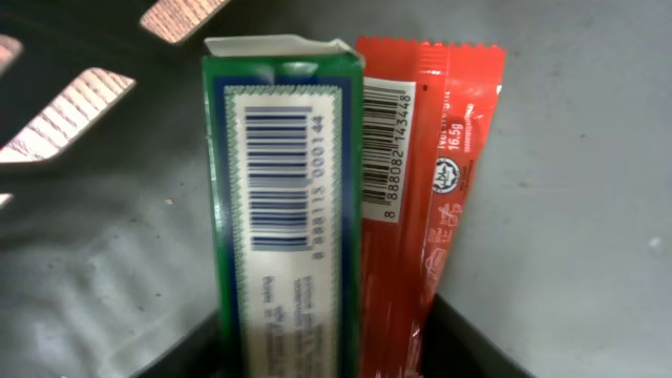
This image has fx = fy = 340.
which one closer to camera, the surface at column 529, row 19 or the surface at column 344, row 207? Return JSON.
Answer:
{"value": "surface at column 344, row 207"}
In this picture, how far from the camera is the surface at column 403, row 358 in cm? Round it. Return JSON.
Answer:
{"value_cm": 8}
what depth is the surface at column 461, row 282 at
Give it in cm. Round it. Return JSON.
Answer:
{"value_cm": 10}
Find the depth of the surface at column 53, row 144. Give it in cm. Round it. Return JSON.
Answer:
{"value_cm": 7}
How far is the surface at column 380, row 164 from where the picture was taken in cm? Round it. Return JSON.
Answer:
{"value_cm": 8}
